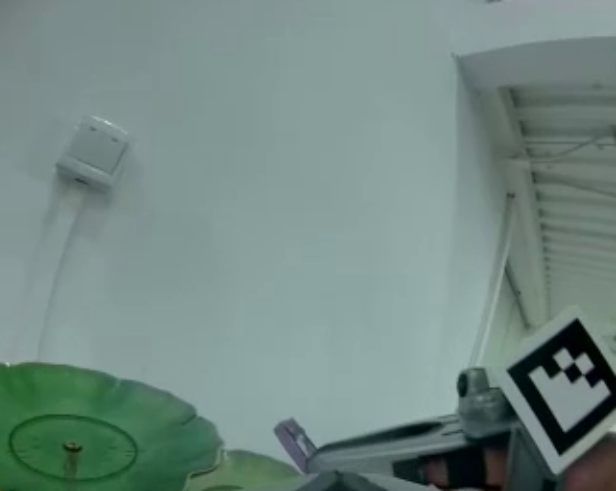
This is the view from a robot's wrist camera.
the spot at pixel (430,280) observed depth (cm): 106.4
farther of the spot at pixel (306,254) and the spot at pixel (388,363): spot at pixel (388,363)
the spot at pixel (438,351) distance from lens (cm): 116.2
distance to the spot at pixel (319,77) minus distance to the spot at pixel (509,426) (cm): 57.9
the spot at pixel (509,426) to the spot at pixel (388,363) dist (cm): 86.6
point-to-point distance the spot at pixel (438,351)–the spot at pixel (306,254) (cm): 89.8
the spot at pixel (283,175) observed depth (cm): 61.8
